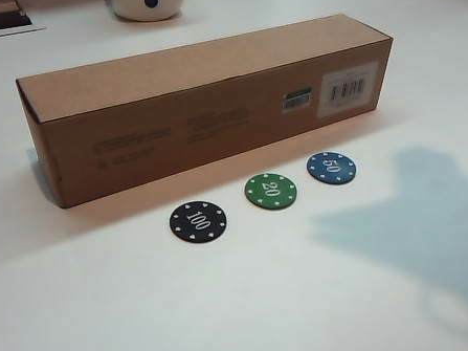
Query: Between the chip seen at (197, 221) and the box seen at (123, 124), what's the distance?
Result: 0.080 m
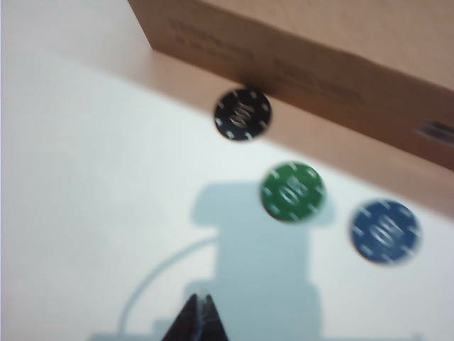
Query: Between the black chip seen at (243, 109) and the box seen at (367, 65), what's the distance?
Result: 0.086 m
